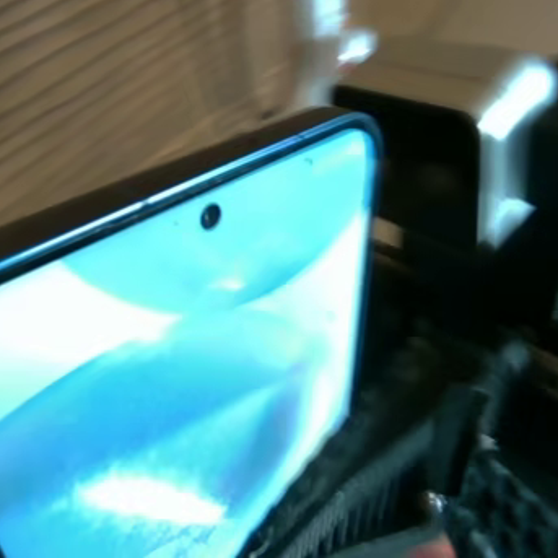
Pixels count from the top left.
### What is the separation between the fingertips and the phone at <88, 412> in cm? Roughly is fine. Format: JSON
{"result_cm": 4}

